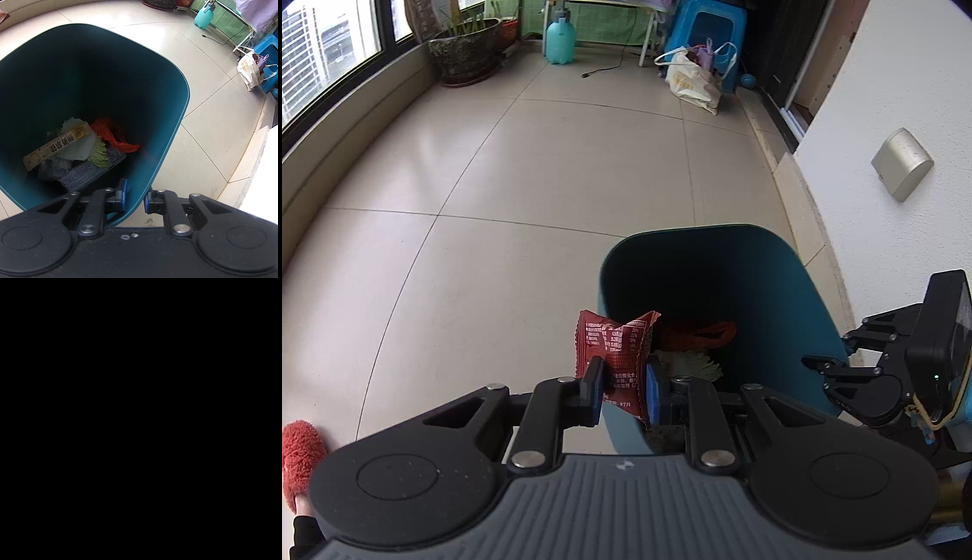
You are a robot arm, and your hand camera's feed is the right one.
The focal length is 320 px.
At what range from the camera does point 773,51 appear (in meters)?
0.987

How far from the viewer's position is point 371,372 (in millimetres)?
437

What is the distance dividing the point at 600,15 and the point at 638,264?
1643 mm

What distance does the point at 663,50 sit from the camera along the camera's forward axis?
118.2 cm

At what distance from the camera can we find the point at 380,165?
2.335 feet

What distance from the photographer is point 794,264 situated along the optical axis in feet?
1.045

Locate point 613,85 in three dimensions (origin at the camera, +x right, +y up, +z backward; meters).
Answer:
(-0.037, 0.796, -1.081)

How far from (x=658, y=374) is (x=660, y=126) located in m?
1.011

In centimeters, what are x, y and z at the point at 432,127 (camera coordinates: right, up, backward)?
(-63.7, 53.4, -82.9)

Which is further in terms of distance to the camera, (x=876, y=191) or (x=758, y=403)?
(x=876, y=191)

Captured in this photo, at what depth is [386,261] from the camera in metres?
0.559

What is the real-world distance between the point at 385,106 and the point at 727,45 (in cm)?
132.2

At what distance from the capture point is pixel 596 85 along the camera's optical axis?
106.8cm

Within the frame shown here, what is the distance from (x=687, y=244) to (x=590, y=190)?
471 millimetres

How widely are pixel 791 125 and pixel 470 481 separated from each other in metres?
1.311

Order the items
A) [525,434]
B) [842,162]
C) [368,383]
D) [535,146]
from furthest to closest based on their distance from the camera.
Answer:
[535,146] > [842,162] > [368,383] > [525,434]

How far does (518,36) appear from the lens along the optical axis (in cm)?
115.6

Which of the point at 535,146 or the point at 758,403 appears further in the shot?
the point at 535,146

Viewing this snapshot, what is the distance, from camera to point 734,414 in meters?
0.087

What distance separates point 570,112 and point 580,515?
42.82 inches

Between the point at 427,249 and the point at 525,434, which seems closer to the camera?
the point at 525,434

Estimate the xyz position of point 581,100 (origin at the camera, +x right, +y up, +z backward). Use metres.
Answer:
(-0.149, 0.653, -0.982)

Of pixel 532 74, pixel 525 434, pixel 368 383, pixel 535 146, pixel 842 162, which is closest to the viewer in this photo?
pixel 525 434
